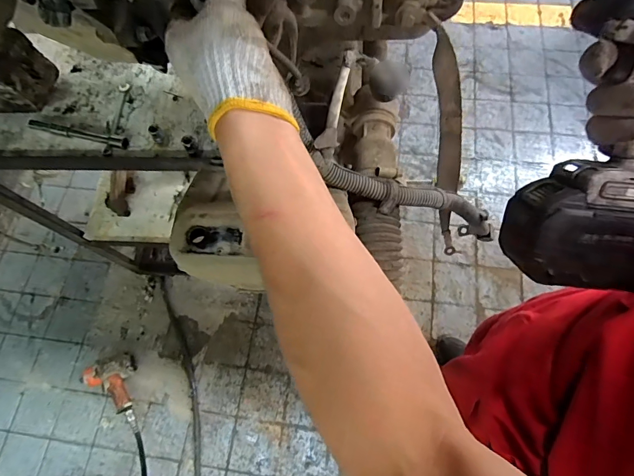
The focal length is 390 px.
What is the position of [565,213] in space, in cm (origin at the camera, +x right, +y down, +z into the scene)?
(21.0, -2.0, 32.9)

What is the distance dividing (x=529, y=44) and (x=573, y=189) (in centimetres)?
185.7

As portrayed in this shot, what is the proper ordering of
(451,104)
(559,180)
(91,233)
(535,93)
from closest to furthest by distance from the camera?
(559,180) → (451,104) → (91,233) → (535,93)

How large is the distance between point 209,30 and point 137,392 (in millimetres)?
1391

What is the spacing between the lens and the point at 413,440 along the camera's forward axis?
0.208 m

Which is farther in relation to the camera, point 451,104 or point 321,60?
point 321,60

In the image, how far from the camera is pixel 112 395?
4.391 ft

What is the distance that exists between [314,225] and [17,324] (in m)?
1.702

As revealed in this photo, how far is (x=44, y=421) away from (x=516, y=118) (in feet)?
7.191

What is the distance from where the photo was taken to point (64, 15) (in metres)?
0.310

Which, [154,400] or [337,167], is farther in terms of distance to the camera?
[154,400]

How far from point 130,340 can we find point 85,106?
0.988 meters

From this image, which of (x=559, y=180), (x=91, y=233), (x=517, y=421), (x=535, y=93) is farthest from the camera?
(x=535, y=93)

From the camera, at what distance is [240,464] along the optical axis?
50.02 inches

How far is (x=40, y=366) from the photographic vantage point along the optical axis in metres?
1.405

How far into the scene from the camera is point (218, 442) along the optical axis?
1.298m

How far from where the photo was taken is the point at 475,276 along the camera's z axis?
1431mm

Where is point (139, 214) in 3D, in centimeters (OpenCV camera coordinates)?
(-52.0, -6.9, 114.2)

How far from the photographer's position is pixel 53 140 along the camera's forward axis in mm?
680

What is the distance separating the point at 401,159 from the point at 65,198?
4.563 ft

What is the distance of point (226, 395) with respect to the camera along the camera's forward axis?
1344mm

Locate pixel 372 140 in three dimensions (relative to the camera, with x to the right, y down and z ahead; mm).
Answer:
(65, -115, 459)

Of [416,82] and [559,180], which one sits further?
[416,82]
